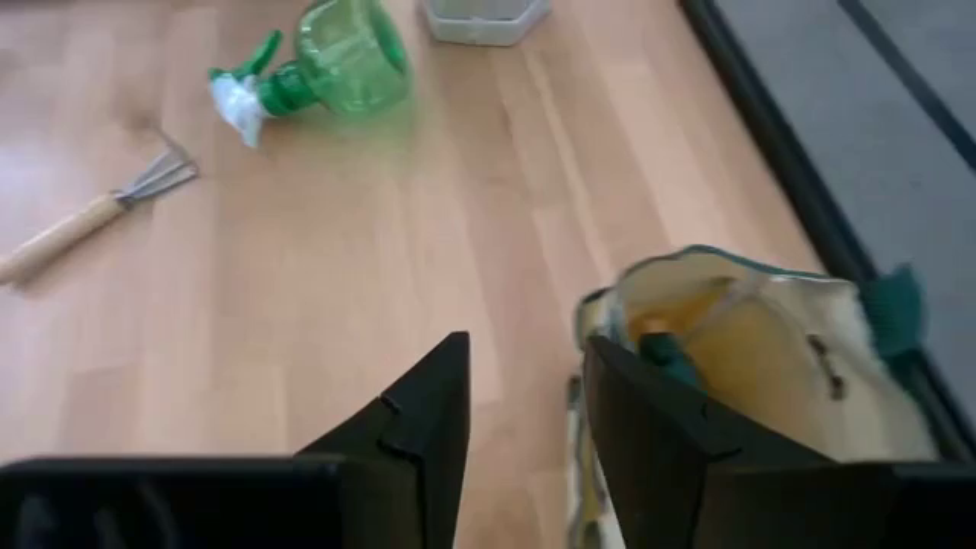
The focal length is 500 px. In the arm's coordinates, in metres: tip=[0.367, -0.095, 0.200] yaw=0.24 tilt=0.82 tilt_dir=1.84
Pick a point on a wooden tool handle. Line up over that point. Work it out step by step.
Wooden tool handle: pixel (38, 250)
Going straight down, the gripper lands at: (512, 459)
Gap right in the image ≈ -0.333 m
Gap up in the image ≈ 0.135 m
Image right, in the arm's axes = (cos(yaw), sin(yaw)) = (cos(0.24), sin(0.24)) = (0.971, 0.238)
Image up, in the arm's axes = (-sin(yaw), cos(yaw)) = (-0.238, 0.971)
Move = gap right · image right + gap up · image up = -0.333 · (0.971, 0.238) + 0.135 · (-0.238, 0.971) = (-0.355, 0.052) m
Goal = tip + move = (0.367, -0.095) + (-0.355, 0.052) = (0.012, -0.043) m
Distance to move = √((-0.355)² + 0.052²) = 0.359 m
Lined up to begin with (within 0.02 m)? 0.359 ≥ 0.02, so no
